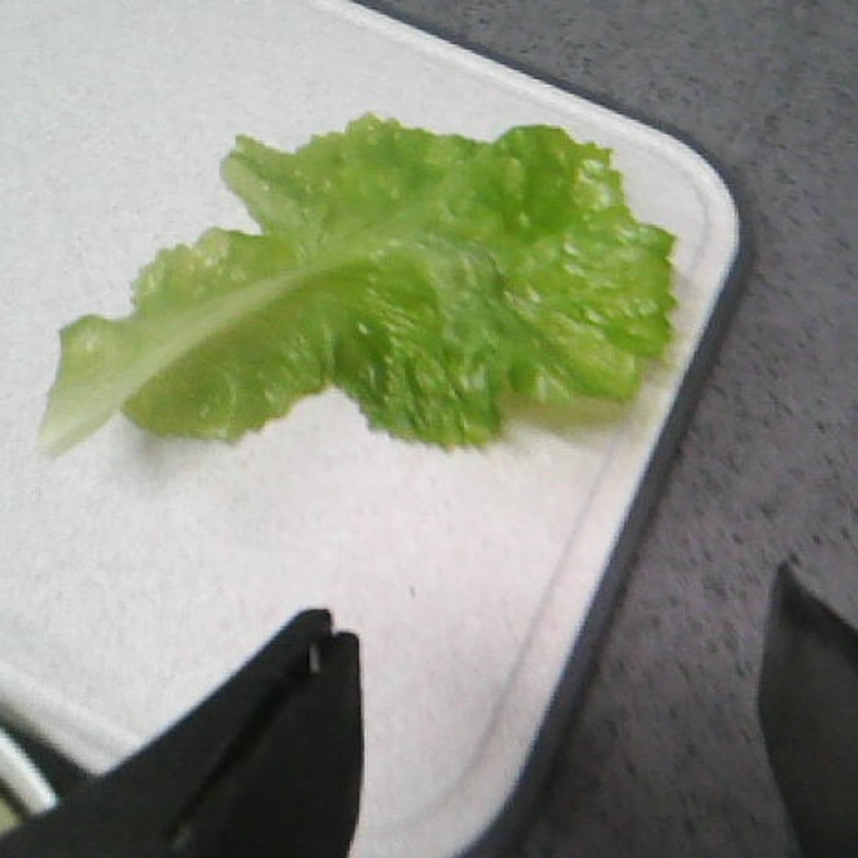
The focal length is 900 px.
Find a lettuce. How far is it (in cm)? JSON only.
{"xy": [398, 302], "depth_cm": 23.4}
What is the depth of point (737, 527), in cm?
24.6
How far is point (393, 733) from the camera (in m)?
0.200
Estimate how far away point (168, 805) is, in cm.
7.2
